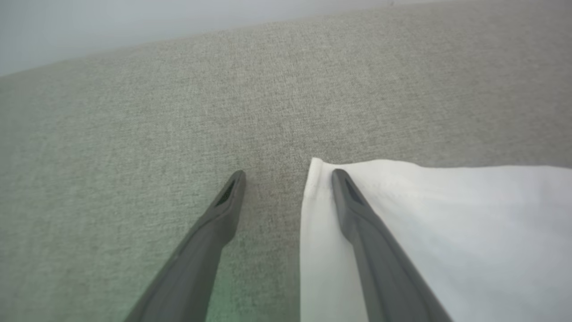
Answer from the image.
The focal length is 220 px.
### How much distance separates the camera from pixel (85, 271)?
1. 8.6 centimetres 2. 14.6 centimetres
1

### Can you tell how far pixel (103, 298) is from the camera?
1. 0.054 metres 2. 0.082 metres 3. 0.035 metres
2

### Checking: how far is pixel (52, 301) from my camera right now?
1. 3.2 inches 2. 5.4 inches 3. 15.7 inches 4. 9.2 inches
1

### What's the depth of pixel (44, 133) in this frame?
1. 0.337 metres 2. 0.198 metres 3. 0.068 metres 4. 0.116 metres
4

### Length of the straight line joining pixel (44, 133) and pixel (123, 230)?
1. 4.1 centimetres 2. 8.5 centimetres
2

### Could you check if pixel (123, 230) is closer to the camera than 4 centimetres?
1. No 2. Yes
1

